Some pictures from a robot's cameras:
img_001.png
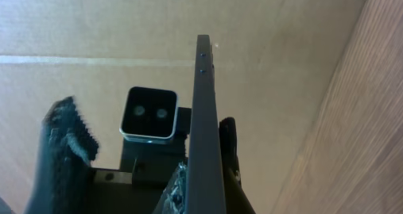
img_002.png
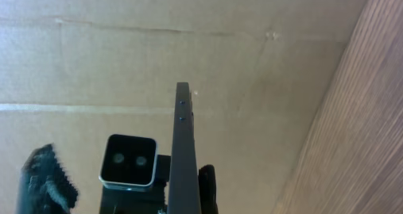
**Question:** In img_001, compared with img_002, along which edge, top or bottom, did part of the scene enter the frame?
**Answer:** bottom

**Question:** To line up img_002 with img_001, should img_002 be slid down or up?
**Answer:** up

